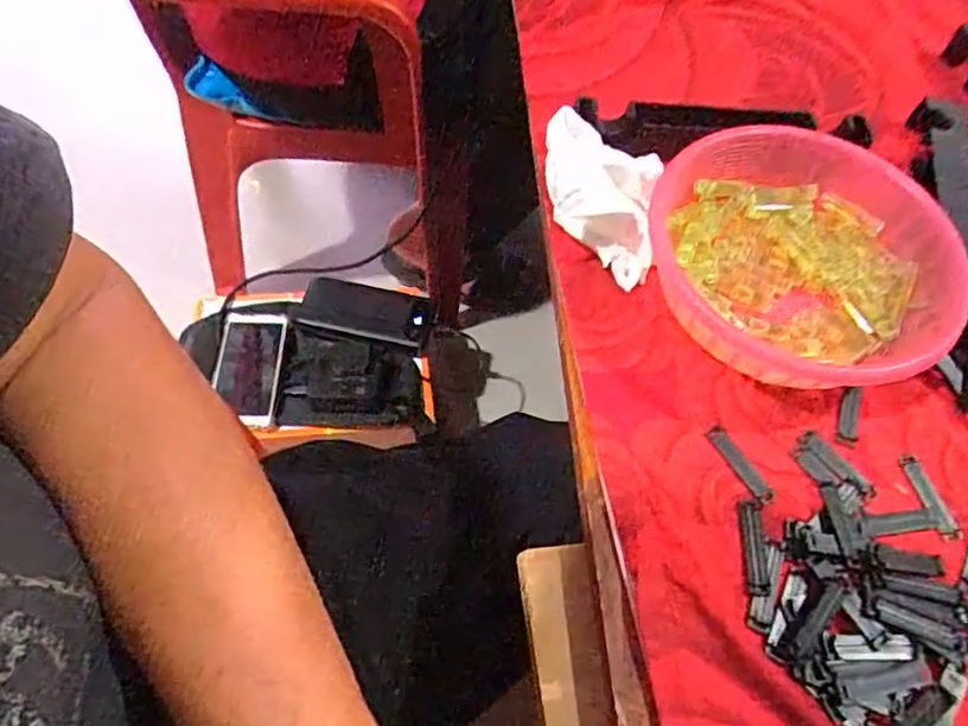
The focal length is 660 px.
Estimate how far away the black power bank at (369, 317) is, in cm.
78.4
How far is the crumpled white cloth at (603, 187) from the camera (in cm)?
38.7
